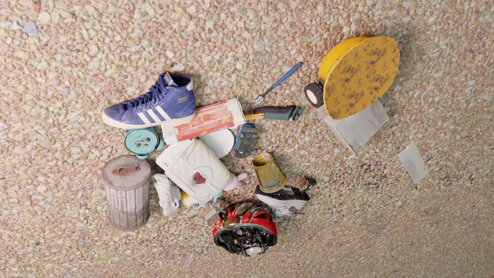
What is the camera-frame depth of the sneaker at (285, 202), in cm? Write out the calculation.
Edge pixels: (256, 195), (309, 198)
True span across the view ≈ 19.5 cm
Span in pixels = sqrt((309 - 256)^2 + (198 - 195)^2) = 53 px
Focal length ≈ 350 px
Depth = focal length * true span / span in pixels = 350 * 19.5 / 53 = 128.8 cm
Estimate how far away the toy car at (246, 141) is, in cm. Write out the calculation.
Edge pixels: (252, 124), (238, 158)
True span across the view ≈ 11.0 cm
Span in pixels = sqrt((252 - 238)^2 + (158 - 124)^2) = 37 px
Depth = focal length * true span / span in pixels = 350 * 11.0 / 37 = 104.1 cm
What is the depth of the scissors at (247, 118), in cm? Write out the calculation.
Edge pixels: (228, 128), (264, 114)
True span across the view ≈ 11.2 cm
Span in pixels = sqrt((264 - 228)^2 + (128 - 114)^2) = 39 px
Depth = focal length * true span / span in pixels = 350 * 11.2 / 39 = 100.5 cm
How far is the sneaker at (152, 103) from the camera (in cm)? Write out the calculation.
Edge pixels: (101, 115), (195, 98)
True span across the view ≈ 23.3 cm
Span in pixels = sqrt((195 - 101)^2 + (115 - 98)^2) = 96 px
Depth = focal length * true span / span in pixels = 350 * 23.3 / 96 = 84.9 cm
